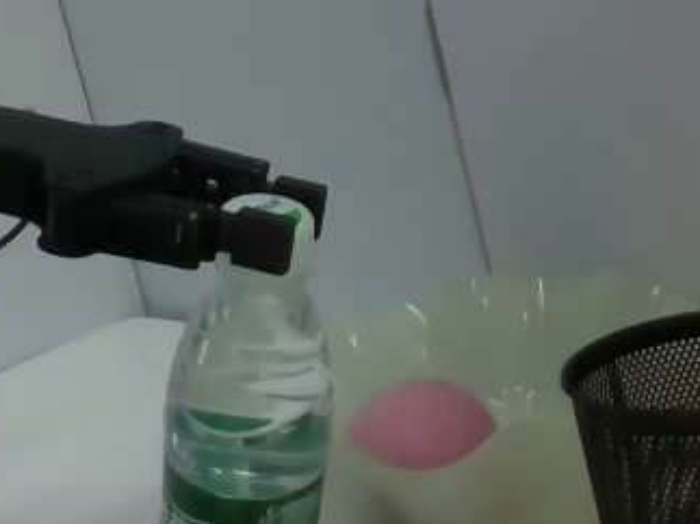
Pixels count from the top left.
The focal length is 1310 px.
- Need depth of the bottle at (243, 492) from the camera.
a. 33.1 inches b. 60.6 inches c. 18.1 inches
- c
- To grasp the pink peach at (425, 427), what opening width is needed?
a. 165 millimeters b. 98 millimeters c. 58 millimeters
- c
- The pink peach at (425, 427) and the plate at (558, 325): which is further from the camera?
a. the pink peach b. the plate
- b
